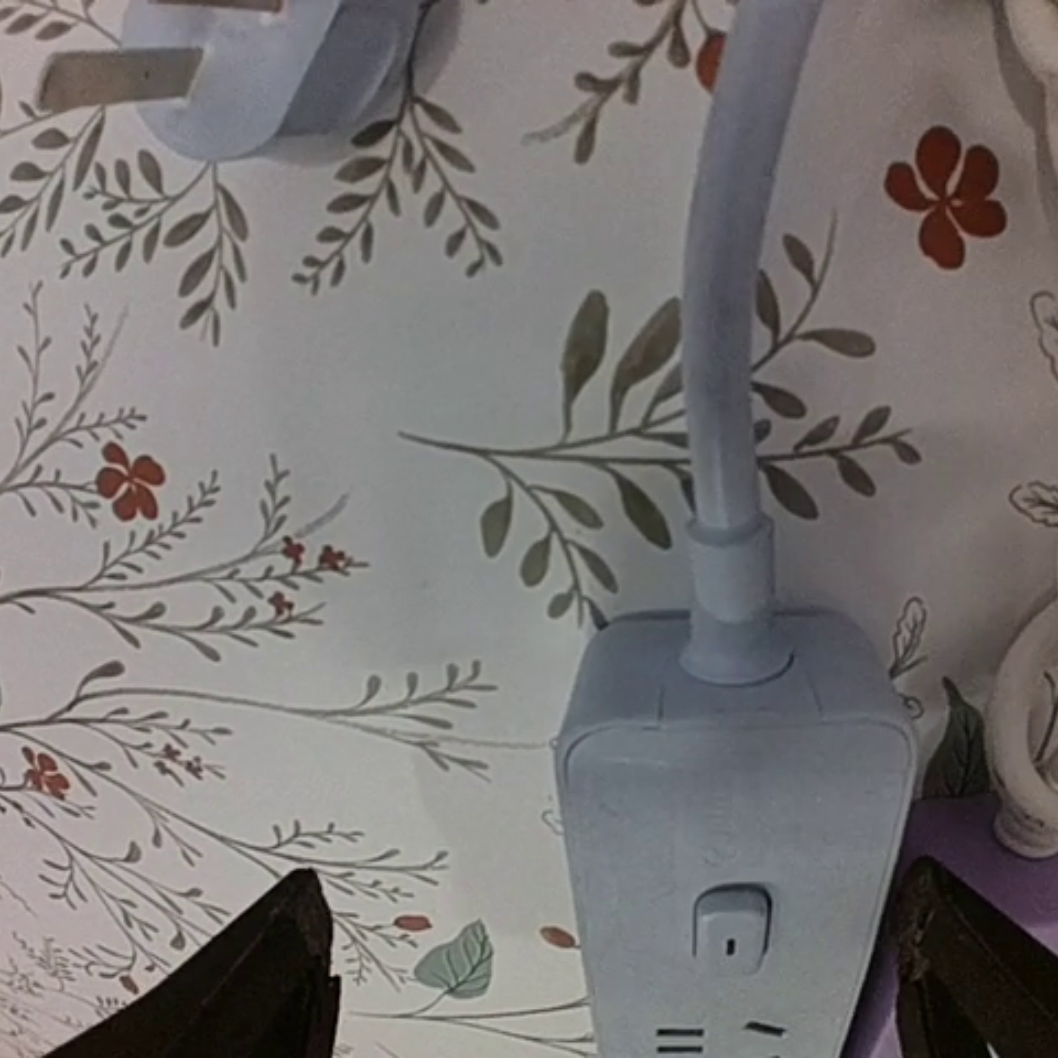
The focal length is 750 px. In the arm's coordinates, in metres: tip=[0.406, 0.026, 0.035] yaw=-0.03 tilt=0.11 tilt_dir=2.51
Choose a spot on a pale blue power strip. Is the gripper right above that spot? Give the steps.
Pale blue power strip: at (743, 816)
Where the gripper would land: (612, 912)
Offset right in the image ~ 0.016 m
Offset up in the image ~ 0.020 m
Image right, in the arm's axes = (cos(yaw), sin(yaw)) = (cos(-0.03), sin(-0.03)) = (1.000, -0.030)
Image up, in the arm's axes = (-sin(yaw), cos(yaw)) = (0.030, 1.000)
Move = offset right * image right + offset up * image up = 0.016 * (1.000, -0.030) + 0.020 * (0.030, 1.000) = (0.017, 0.020) m
New position = tip + move = (0.406, 0.026) + (0.017, 0.020) = (0.423, 0.046) m
Length of the move = sqrt(0.017**2 + 0.020**2) = 0.026 m
Lined up (within 0.02 m)? 0.026 >= 0.02, so no
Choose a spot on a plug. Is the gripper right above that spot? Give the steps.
Plug: at (261, 67)
Where the gripper would land: (612, 912)
Offset right in the image ~ -0.035 m
Offset up in the image ~ 0.106 m
Image right, in the arm's axes = (cos(yaw), sin(yaw)) = (cos(-0.03), sin(-0.03)) = (1.000, -0.030)
Image up, in the arm's axes = (-sin(yaw), cos(yaw)) = (0.030, 1.000)
Move = offset right * image right + offset up * image up = -0.035 * (1.000, -0.030) + 0.106 * (0.030, 1.000) = (-0.032, 0.107) m
New position = tip + move = (0.406, 0.026) + (-0.032, 0.107) = (0.374, 0.133) m
Length of the move = sqrt((-0.032)**2 + 0.107**2) = 0.112 m
Lined up (within 0.02 m)? 0.112 >= 0.02, so no
